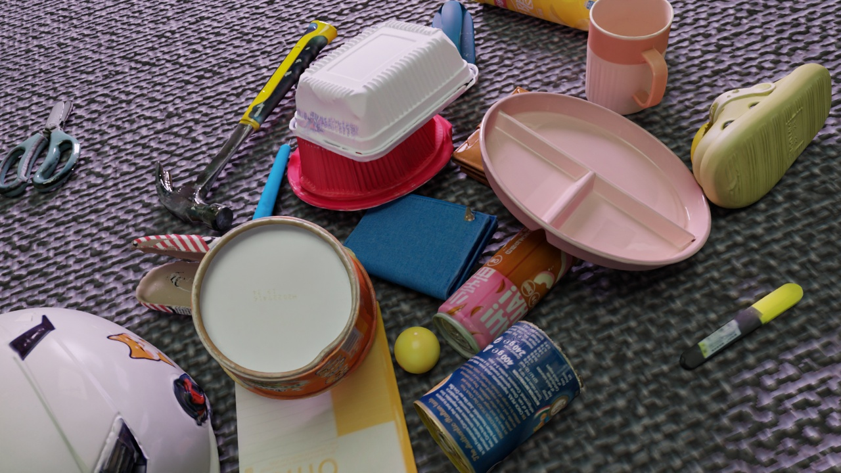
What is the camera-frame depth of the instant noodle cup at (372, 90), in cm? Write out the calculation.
Edge pixels: (301, 139), (441, 29)
Actual size across the view ~ 17.7 cm
Apparent size = sqrt((441 - 301)**2 + (139 - 29)**2) = 178 px
Focal length ~ 600 px
Depth = focal length * actual size / apparent size = 600 * 17.7 / 178 = 59.7 cm
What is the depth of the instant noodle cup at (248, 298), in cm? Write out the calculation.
Edge pixels: (191, 307), (376, 307)
Actual size across the view ~ 14.9 cm
Apparent size = 376 - 191 = 185 px
Depth = focal length * actual size / apparent size = 600 * 14.9 / 185 = 48.3 cm
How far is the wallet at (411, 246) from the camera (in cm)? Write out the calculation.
Edge pixels: (360, 219), (478, 260)
Actual size across the view ~ 12.3 cm
Apparent size = sqrt((478 - 360)**2 + (260 - 219)**2) = 125 px
Depth = focal length * actual size / apparent size = 600 * 12.3 / 125 = 59.0 cm
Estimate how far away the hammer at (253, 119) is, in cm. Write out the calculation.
Edge pixels: (316, 19), (202, 223)
Actual size across the view ~ 28.7 cm
Apparent size = sqrt((316 - 202)**2 + (223 - 19)**2) = 234 px
Depth = focal length * actual size / apparent size = 600 * 28.7 / 234 = 73.6 cm
